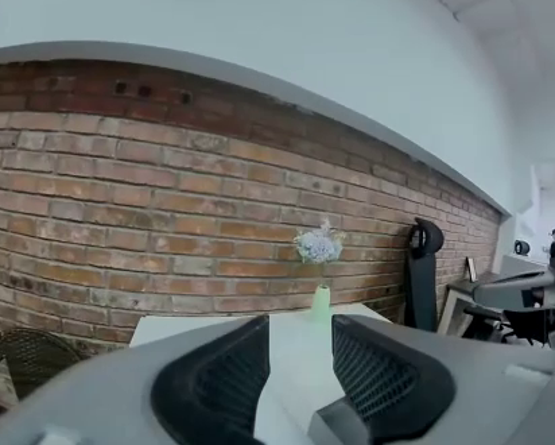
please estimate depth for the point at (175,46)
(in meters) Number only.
0.364
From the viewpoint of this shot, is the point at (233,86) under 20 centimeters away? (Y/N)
N
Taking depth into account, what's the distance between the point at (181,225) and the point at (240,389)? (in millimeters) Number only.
536
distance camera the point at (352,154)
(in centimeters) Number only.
72.2
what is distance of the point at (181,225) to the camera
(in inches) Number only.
21.7
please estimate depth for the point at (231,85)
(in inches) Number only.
21.6
